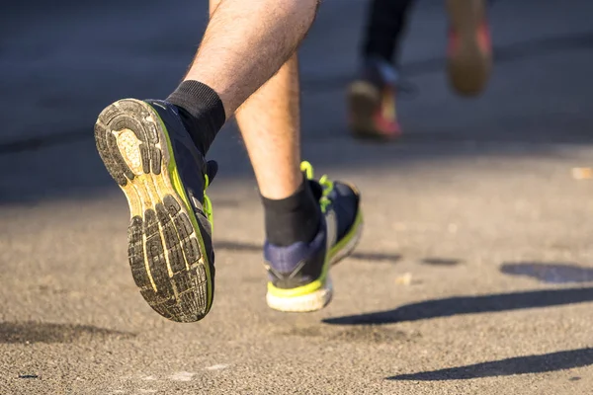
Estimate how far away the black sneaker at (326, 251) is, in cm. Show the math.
Opposite edges: (338, 180), (280, 310)
True span across the line of sight ≈ 20.5 cm
Span in the image = sqrt((338 - 280)^2 + (310 - 180)^2) = 142 px
Focal length ≈ 4870 px
Distance from the camera = focal length * true span / span in the image = 4870 * 20.5 / 142 = 703.1 cm
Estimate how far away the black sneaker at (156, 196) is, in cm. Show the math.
Opposite edges: (134, 98), (197, 321)
True span across the line of sight ≈ 31.2 cm
Span in the image = sqrt((197 - 134)^2 + (321 - 98)^2) = 232 px
Distance from the camera = focal length * true span / span in the image = 4870 * 31.2 / 232 = 654.9 cm
